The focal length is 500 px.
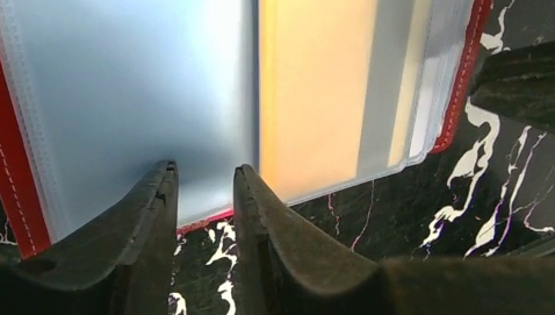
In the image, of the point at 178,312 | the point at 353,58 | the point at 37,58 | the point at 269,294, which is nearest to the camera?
the point at 269,294

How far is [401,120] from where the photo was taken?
0.181m

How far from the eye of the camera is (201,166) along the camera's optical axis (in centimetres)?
15.0

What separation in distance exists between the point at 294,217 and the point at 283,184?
6.6cm

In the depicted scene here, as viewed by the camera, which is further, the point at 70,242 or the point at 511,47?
the point at 511,47

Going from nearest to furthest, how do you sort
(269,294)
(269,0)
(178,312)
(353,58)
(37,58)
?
1. (269,294)
2. (37,58)
3. (269,0)
4. (353,58)
5. (178,312)

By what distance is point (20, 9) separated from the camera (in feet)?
0.325

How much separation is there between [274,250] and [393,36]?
0.318ft

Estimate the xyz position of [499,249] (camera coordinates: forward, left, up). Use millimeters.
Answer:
(296, -120, -49)

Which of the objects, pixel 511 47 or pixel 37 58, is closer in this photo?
pixel 37 58

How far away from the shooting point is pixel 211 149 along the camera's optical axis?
0.149 m

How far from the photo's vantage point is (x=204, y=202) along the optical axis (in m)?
0.160

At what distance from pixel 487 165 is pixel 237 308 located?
129mm

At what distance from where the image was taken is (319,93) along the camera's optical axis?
155 mm

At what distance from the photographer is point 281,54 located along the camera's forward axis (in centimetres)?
14.0

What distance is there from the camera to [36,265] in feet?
0.235

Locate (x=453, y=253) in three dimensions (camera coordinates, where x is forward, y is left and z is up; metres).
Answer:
(0.273, -0.088, -0.048)

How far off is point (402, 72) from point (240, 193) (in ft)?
0.253

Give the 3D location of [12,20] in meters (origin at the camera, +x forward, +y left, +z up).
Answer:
(0.100, 0.057, 0.029)

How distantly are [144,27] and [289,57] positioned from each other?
4.4cm

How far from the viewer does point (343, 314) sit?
0.147 ft

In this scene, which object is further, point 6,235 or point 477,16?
point 477,16
